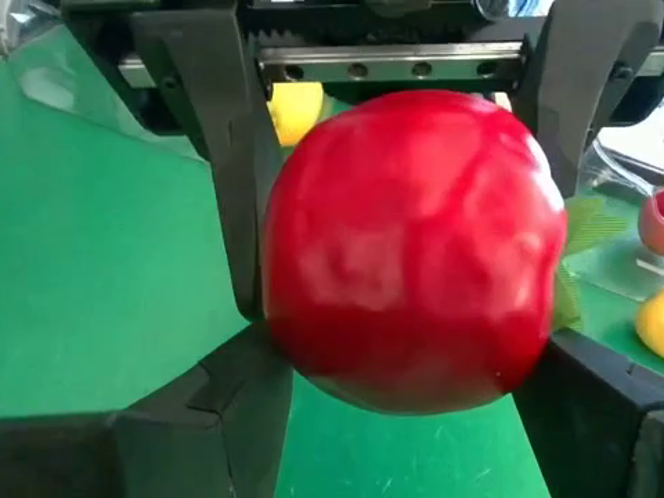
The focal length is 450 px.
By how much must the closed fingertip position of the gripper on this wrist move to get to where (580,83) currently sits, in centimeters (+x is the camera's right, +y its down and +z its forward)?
(4.4, -6.1, 0.0)

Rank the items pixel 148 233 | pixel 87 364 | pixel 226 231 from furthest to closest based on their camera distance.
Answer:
1. pixel 148 233
2. pixel 87 364
3. pixel 226 231

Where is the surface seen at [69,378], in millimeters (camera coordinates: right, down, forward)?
(-126, 63, 226)

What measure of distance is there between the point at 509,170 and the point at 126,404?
21.6 cm

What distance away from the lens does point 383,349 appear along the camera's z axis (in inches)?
2.96

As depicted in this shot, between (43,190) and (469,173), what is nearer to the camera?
(469,173)

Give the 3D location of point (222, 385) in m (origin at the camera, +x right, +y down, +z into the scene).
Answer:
(-0.016, 0.020, 0.067)

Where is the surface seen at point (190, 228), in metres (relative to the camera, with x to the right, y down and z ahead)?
(-0.094, -0.013, 0.306)

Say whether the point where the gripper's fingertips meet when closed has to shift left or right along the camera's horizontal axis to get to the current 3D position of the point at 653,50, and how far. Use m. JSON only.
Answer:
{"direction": "right", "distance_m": 0.074}

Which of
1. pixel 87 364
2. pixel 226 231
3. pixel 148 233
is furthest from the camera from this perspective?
pixel 148 233

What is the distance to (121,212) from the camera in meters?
0.302

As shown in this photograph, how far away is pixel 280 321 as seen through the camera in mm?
84

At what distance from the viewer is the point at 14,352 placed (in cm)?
22.9

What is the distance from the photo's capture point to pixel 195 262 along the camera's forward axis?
0.946 ft

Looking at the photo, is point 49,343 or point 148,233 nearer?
point 49,343

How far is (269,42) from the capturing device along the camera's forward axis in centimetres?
13.6

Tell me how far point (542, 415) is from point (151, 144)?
1.131 ft

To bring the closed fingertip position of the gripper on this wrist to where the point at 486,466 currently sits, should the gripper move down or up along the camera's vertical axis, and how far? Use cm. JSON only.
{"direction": "down", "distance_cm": 10.1}

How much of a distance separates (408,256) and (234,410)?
0.112 feet

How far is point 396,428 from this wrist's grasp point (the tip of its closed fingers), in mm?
157

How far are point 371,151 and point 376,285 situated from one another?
0.023 meters

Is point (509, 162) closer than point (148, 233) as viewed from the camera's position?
Yes

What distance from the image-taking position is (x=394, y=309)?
72 mm

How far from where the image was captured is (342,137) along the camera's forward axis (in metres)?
0.080

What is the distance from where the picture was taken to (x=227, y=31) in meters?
0.116

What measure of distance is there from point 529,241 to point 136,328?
22.9 cm

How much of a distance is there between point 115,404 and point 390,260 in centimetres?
20.1
